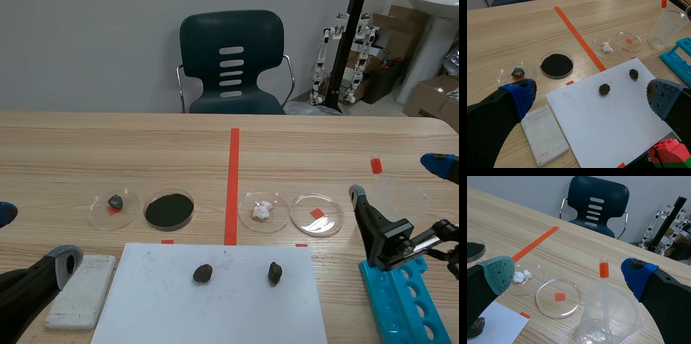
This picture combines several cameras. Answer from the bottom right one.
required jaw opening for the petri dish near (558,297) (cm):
9.2
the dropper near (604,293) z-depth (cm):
20.7
